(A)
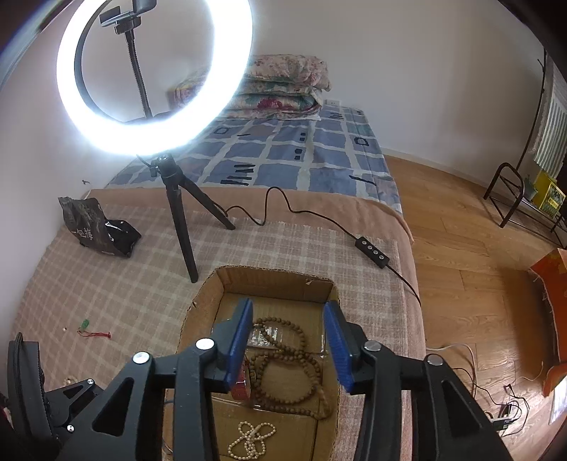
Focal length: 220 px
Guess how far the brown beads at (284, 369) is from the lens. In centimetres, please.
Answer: 25 centimetres.
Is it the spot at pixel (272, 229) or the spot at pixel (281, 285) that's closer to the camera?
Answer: The spot at pixel (281, 285).
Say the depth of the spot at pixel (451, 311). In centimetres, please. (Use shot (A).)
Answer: 61 centimetres.
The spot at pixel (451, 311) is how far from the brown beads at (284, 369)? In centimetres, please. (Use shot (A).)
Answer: 72 centimetres.
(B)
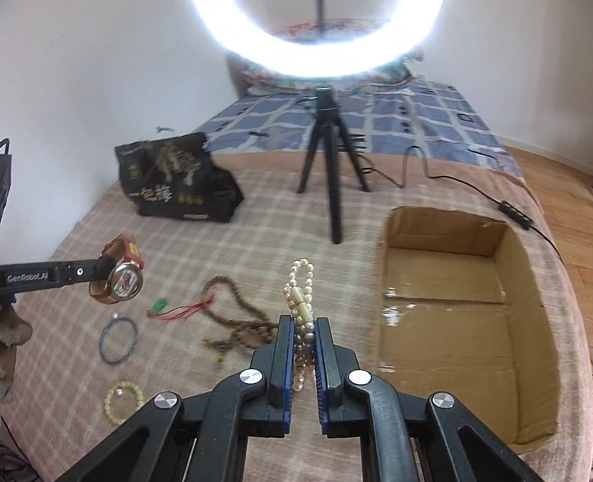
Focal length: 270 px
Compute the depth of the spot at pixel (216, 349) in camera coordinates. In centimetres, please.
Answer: 27 centimetres.
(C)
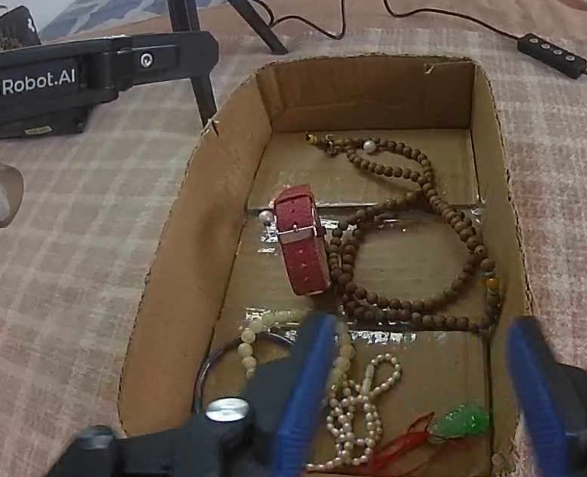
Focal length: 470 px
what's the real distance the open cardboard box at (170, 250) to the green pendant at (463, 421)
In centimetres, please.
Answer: 17 centimetres.
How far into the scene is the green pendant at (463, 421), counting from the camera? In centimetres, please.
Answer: 20 centimetres.
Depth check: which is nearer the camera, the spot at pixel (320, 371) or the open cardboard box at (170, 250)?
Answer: The spot at pixel (320, 371).
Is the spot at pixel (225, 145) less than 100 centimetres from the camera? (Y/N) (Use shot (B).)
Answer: Y.
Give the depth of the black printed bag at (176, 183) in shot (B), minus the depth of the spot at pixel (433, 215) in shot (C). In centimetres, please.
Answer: 13 centimetres.
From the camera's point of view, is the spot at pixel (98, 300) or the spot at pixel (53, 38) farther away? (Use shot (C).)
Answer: The spot at pixel (53, 38).
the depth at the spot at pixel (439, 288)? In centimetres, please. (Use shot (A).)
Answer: 68 centimetres.
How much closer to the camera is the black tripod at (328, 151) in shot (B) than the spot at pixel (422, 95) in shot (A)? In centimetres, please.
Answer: 62 centimetres.
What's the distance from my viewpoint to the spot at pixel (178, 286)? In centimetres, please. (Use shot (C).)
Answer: 25 centimetres.
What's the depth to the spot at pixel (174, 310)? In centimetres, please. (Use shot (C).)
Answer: 24 centimetres.
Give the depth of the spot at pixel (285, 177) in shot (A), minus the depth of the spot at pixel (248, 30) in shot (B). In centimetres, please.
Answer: 33 centimetres.
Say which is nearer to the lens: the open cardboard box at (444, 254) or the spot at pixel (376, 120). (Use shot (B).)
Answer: The open cardboard box at (444, 254).
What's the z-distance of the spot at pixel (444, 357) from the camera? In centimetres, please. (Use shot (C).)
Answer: 22 centimetres.
